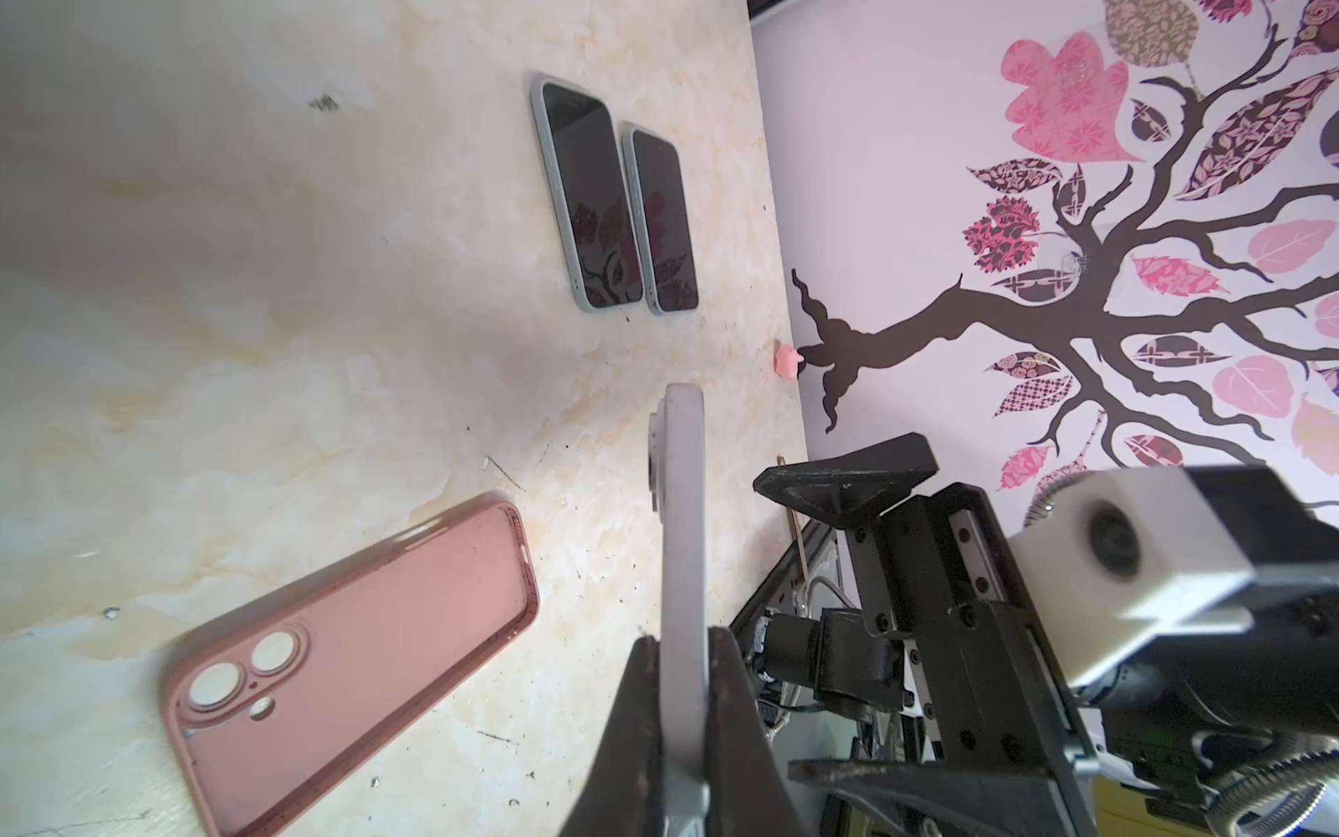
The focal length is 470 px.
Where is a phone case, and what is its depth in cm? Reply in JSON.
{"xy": [356, 646], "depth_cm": 21.1}
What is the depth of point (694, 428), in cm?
9.0
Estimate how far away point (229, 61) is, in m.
0.189
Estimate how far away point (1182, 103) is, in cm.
49.7
